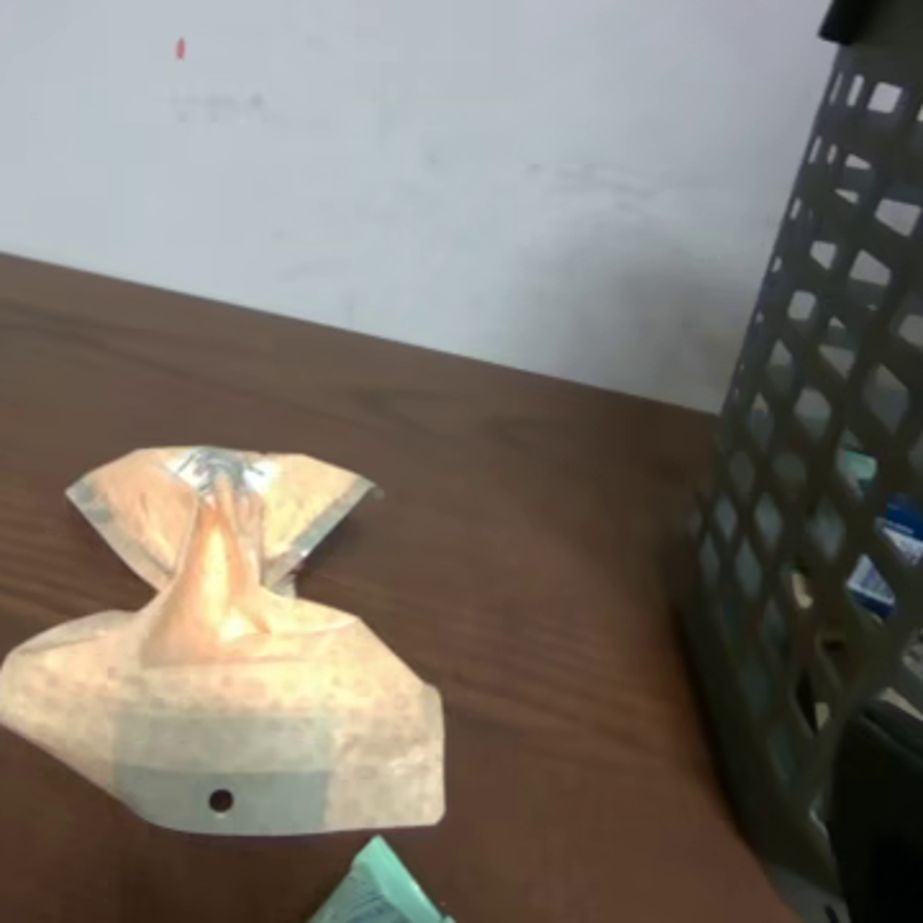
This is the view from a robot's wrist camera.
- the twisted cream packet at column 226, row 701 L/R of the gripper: left
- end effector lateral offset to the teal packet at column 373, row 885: 0.5 cm right
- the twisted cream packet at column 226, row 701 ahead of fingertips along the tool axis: 12.9 cm
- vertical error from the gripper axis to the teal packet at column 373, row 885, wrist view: 15.1 cm down
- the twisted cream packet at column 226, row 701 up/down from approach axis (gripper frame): 10.8 cm down
